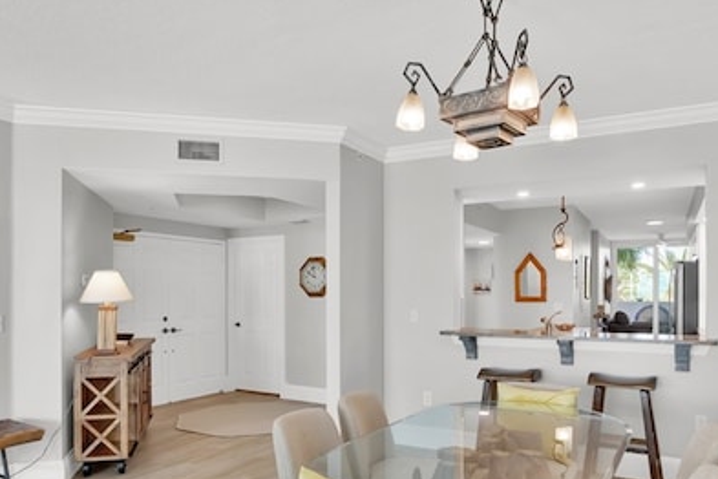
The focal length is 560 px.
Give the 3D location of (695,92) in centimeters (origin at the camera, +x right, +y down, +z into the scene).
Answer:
(209, -90, 358)

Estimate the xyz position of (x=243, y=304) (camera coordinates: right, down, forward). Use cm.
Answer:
(-151, 87, 732)

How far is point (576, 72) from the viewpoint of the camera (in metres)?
3.28

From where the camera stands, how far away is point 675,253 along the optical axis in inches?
424

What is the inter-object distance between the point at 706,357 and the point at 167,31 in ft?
12.6

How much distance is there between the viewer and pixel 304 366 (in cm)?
671

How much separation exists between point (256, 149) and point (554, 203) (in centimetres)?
422

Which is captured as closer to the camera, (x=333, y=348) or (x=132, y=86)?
(x=132, y=86)

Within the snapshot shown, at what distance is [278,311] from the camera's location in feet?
23.2

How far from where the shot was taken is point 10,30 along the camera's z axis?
9.07 feet

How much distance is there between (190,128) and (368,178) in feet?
4.76

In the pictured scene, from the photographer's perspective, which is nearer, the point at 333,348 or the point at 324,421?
the point at 324,421

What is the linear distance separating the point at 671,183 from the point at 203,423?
4649mm

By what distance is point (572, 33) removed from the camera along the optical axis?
2.81 m

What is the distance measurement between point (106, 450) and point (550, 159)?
391 cm

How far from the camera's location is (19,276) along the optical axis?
376 cm

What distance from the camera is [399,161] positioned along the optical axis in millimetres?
4946

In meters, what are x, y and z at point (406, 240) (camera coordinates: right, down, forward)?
(0.41, 0.02, 4.87)

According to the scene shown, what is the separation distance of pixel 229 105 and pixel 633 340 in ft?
10.6

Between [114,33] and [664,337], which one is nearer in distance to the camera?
[114,33]

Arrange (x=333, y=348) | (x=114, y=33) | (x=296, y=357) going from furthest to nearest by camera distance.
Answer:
1. (x=296, y=357)
2. (x=333, y=348)
3. (x=114, y=33)

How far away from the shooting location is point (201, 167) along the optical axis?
415 centimetres

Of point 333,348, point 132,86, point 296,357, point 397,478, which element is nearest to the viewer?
point 397,478
